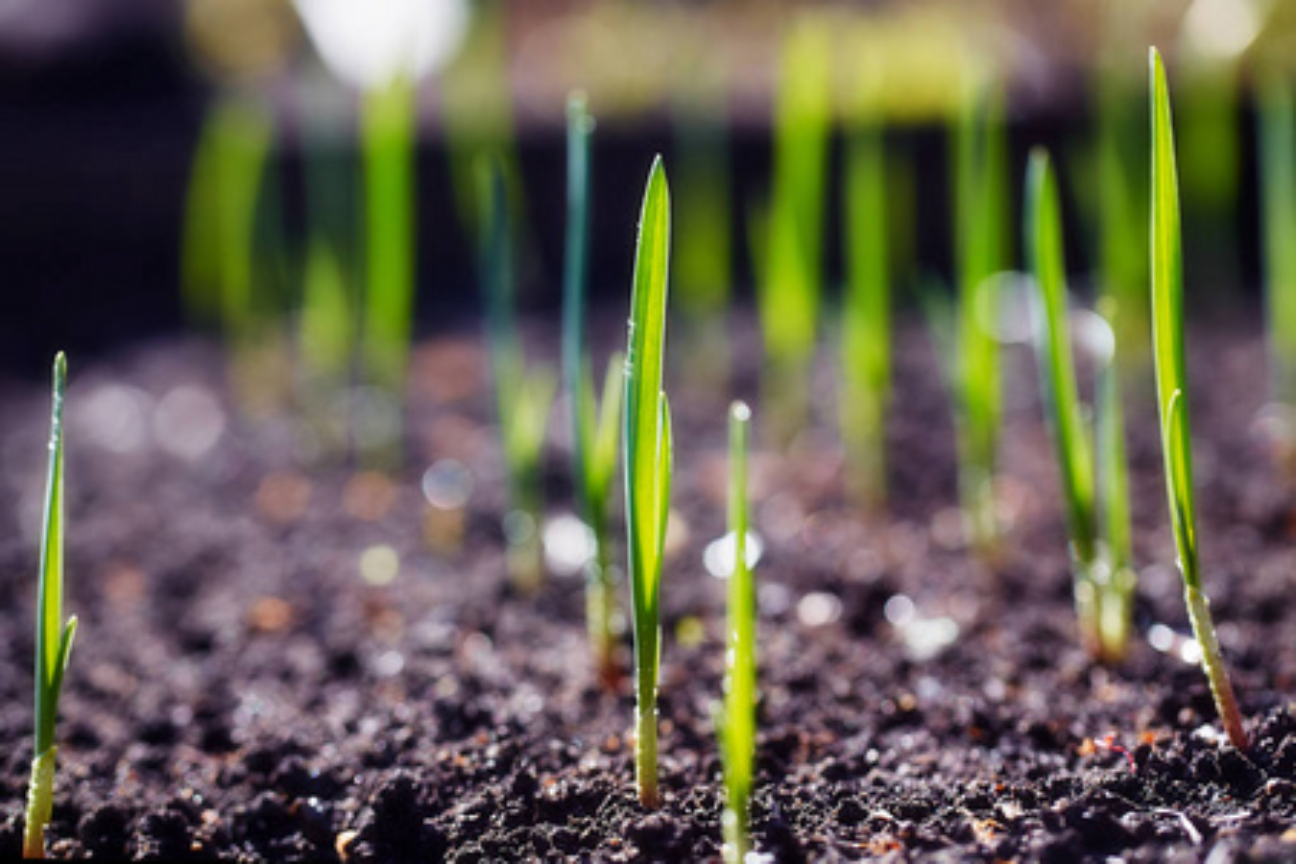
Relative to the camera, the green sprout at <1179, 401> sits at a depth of 0.295 meters.
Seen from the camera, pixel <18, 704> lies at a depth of 0.375 meters.
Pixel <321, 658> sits 0.390 meters from the camera.
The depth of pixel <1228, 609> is 0.387 meters.
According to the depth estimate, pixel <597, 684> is 0.369 meters from the camera.
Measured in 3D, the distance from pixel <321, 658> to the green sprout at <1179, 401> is 0.170 meters.
